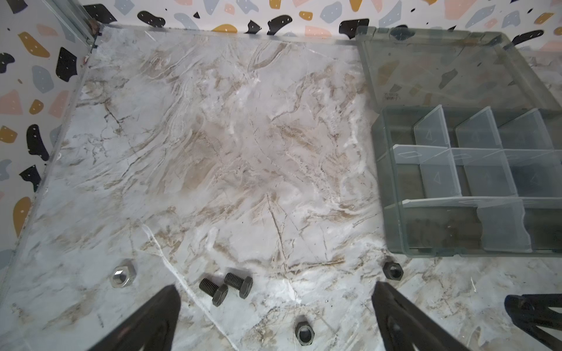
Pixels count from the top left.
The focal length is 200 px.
Question: If you kept only the pixel columns with index above width / 2, would the part of the smoky-grey organizer box @ <469, 167> still be visible?
A. yes B. no
Answer: A.

Question: Along the camera's left-right direction, which way would the black hex nut @ <393, 271> have to move to get closer to the silver nut @ <121, 278>: left or right?
A. left B. right
Answer: A.

Question: Sweeping your eyes across from the left edge, would the smoky-grey organizer box @ <469, 167> be seen after or before the midpoint?
A. after B. before
Answer: A.

Question: Without any mirroring error, which side of the gripper does the black hex nut @ <393, 271> show up on in the camera image, left or right?
A. right B. left
Answer: A.

Question: Laying a cloth over one half of the frame, right or left, which half leaves the silver nut @ <121, 278> covered?
A. right B. left
Answer: B.

